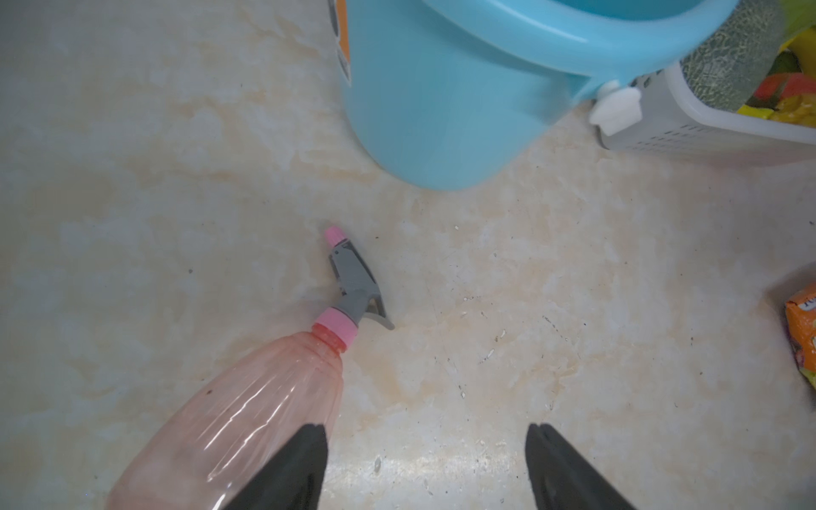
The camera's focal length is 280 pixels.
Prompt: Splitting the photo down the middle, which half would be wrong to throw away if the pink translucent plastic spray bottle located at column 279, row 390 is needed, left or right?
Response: left

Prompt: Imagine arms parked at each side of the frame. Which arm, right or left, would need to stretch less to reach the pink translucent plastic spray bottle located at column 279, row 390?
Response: left

